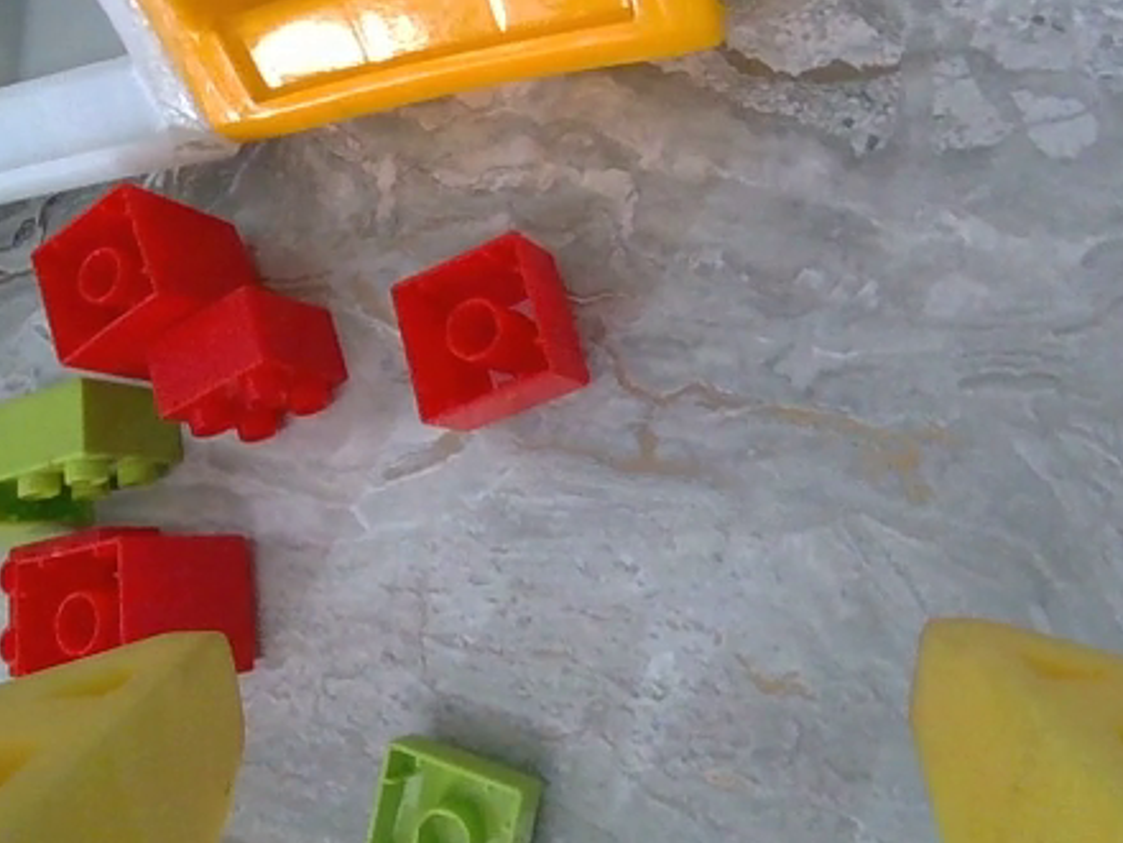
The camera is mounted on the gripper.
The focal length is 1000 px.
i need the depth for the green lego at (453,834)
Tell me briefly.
199 mm from the camera.
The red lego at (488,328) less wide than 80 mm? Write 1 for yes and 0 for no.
1
